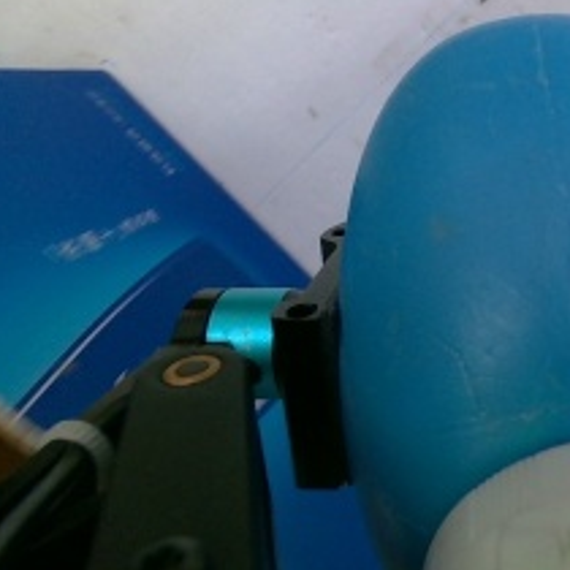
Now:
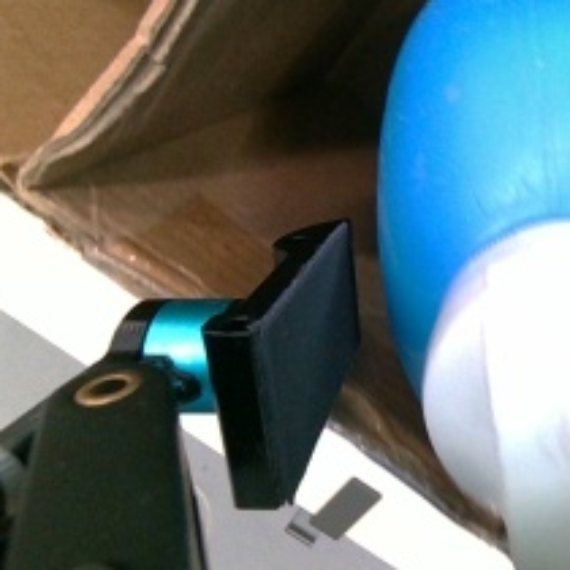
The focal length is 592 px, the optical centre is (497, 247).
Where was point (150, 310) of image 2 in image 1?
on the gripper
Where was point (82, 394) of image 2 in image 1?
on the gripper
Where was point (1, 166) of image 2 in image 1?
out of view
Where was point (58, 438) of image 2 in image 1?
on the gripper
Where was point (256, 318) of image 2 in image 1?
on the gripper
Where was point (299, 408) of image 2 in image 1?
on the gripper
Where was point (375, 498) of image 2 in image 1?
out of view
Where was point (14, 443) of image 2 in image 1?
on the gripper
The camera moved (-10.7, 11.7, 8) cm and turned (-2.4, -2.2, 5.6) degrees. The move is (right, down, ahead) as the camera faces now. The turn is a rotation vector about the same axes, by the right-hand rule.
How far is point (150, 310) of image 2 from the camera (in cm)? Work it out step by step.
Same point in image 1: it moves with the camera, so can't triangulate
Estimated depth ≈ 7.7 cm
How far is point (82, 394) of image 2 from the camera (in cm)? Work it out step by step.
Same point in image 1: it moves with the camera, so can't triangulate
Estimated depth ≈ 6.1 cm
